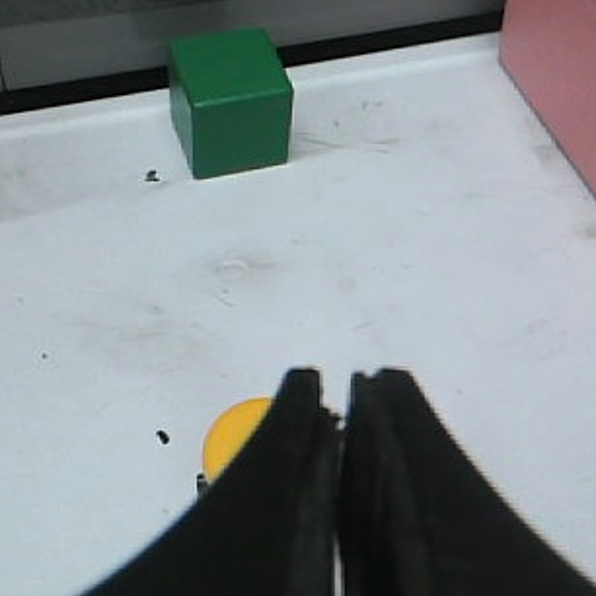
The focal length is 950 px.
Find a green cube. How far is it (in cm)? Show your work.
Position in the image: (228, 78)
Endpoints: (218, 34), (244, 169)
Span in the image = sqrt((244 - 218)**2 + (169 - 34)**2) = 137 px
Physical span ~ 6.6 cm
Distance = focal length * physical span / span in the image = 950 * 6.6 / 137 = 45.8 cm
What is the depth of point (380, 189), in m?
0.472
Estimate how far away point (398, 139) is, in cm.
49.7
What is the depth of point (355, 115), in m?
0.505
